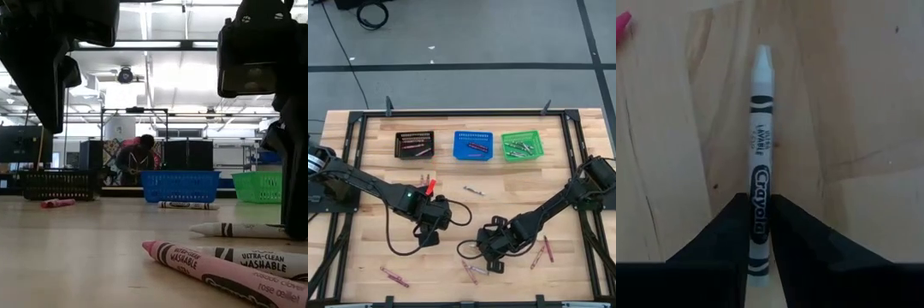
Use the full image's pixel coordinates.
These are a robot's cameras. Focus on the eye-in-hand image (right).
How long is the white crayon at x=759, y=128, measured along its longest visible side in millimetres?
95
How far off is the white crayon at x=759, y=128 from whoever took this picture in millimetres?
108
